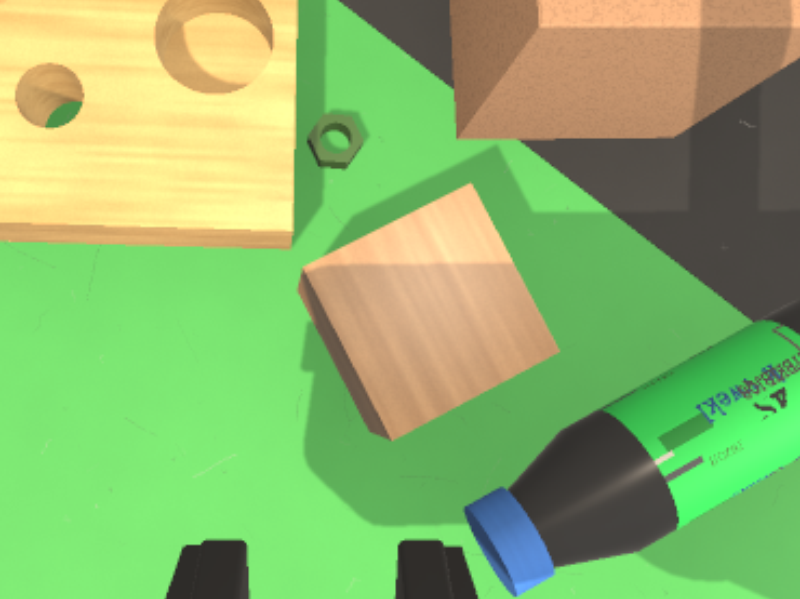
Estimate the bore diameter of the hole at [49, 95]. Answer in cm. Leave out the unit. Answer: 2
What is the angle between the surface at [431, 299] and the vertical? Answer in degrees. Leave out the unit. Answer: 90
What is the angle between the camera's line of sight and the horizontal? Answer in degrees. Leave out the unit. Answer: 79
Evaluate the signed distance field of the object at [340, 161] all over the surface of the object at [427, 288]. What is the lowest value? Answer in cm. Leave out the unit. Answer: 3
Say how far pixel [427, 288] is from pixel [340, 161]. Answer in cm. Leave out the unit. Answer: 7
